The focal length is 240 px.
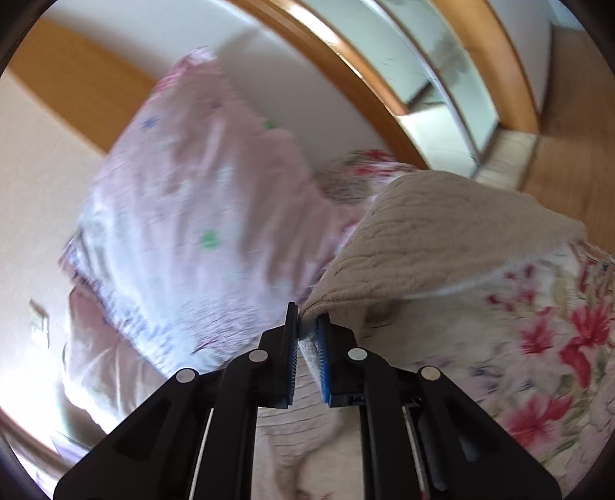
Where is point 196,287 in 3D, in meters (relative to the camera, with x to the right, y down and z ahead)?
(-0.130, 0.045, 0.253)

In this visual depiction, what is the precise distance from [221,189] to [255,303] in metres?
0.134

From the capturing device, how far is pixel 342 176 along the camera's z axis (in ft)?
0.997

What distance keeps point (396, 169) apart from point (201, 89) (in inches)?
11.16

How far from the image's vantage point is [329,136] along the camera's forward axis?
0.357m

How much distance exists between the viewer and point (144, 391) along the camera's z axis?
13.22 inches

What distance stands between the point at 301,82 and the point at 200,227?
0.290 metres

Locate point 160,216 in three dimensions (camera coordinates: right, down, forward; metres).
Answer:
(-0.173, -0.039, 0.238)

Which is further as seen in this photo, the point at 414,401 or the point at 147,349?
the point at 147,349

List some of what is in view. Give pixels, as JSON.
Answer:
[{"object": "sleeve cuff", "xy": [309, 346]}]

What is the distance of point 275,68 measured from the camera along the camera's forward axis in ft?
0.996

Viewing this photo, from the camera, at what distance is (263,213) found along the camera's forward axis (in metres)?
0.244

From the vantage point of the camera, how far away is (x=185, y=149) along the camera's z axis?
23.3 centimetres

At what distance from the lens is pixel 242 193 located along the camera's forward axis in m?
0.238

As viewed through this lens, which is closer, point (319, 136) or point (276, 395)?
point (276, 395)

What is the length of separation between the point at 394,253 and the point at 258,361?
8.6 cm

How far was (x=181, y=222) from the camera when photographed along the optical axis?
0.781 ft

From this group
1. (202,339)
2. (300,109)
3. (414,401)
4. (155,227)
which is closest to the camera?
(414,401)
